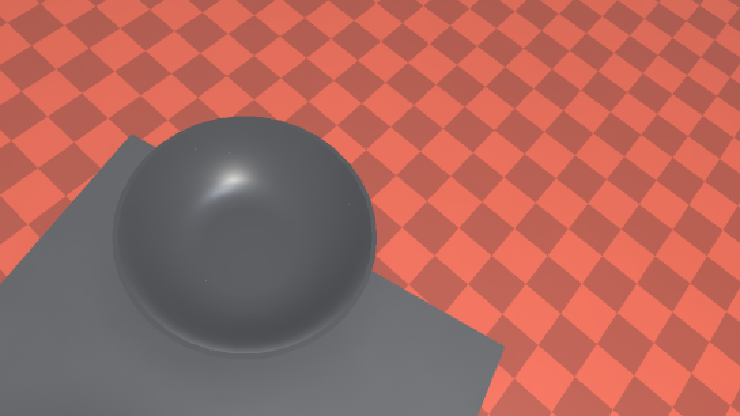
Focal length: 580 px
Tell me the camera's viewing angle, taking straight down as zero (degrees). 28
